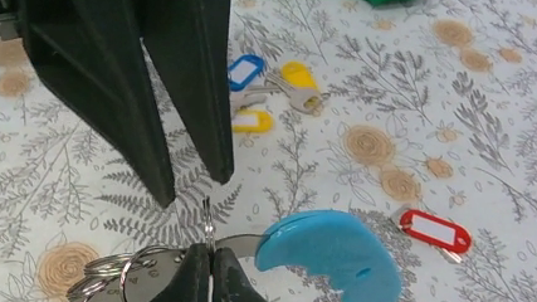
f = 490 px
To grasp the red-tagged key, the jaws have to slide right.
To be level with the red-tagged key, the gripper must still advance 0.114 metres.
